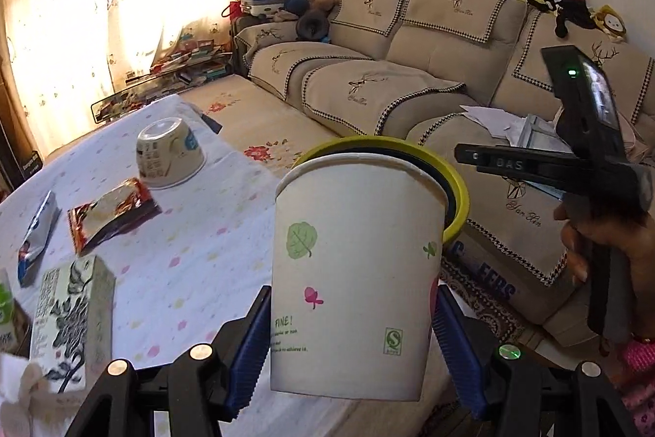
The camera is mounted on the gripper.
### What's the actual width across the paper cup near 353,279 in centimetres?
5.7

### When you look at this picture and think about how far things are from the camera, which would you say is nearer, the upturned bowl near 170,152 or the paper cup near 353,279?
paper cup

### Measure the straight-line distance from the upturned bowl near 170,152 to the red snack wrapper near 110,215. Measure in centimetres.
9.9

